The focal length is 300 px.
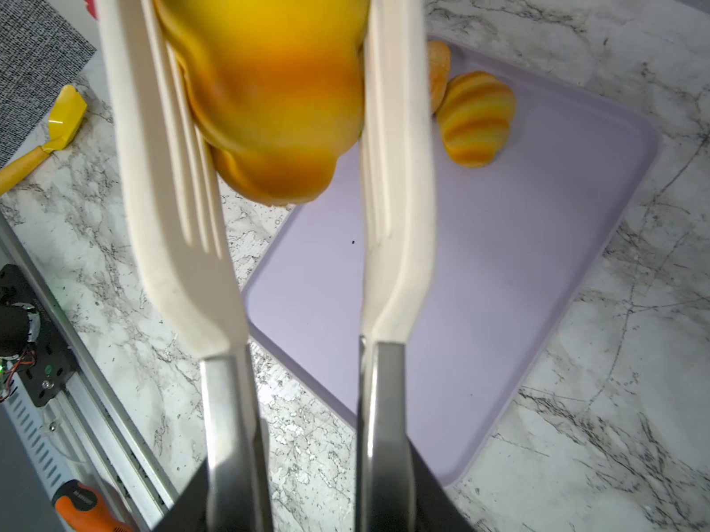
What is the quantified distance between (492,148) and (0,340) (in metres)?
0.603

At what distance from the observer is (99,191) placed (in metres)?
0.390

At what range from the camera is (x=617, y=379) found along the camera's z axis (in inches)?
11.35

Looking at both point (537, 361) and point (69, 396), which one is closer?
point (537, 361)

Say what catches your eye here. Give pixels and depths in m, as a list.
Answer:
- striped roll (476,119): 0.292 m

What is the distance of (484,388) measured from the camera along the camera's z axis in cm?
29.4

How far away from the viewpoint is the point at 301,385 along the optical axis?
0.316 m

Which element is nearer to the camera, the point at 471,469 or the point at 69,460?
the point at 471,469

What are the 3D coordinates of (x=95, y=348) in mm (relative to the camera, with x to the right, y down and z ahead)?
(-340, 101, 351)

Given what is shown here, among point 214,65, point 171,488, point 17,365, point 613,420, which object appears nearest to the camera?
point 214,65

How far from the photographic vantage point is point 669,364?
11.27 inches

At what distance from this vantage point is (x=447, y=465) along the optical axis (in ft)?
0.943

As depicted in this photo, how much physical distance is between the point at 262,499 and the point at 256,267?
294mm

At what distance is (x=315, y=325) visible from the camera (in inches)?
12.63

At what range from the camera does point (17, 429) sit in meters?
0.344

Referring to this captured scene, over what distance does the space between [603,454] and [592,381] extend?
0.177 feet

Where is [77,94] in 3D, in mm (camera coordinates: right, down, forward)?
(-422, -243, 396)

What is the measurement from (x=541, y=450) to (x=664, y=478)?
8.4cm
